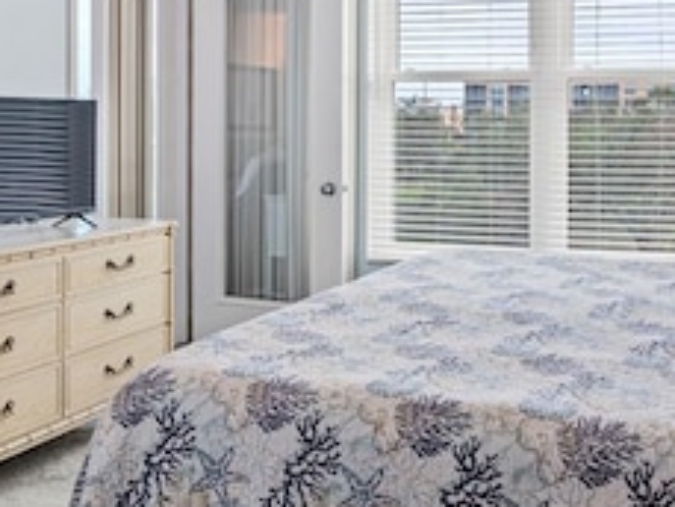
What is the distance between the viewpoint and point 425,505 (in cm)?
168

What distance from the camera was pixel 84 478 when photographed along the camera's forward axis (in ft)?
6.58

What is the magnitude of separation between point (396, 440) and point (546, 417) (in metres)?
0.28

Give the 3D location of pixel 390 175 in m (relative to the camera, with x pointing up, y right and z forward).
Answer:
(0.43, 0.31, 5.14)

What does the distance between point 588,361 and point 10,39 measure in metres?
3.06

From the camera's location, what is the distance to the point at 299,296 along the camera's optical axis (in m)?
5.15

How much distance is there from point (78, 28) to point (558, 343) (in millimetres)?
3205

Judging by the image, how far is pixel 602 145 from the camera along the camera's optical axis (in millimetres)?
4656

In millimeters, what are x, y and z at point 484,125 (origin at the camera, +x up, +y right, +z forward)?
(689, 802, 4904)

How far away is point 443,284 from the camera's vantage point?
2971mm

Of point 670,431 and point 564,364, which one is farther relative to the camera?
point 564,364

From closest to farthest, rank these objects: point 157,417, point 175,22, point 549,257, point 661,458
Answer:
1. point 661,458
2. point 157,417
3. point 549,257
4. point 175,22

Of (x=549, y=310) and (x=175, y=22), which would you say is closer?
(x=549, y=310)

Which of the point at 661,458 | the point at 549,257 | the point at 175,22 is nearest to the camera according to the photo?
the point at 661,458

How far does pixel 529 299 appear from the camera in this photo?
107 inches

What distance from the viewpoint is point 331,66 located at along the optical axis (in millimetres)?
4793

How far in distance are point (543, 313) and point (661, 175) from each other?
2344 millimetres

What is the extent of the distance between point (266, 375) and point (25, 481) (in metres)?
2.06

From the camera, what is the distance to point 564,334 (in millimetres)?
2300

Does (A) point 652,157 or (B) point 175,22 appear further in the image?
(B) point 175,22

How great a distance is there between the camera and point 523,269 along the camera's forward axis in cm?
325

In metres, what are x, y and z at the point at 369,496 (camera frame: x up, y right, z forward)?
(-0.44, 0.07, 1.73)

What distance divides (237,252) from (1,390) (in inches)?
80.1
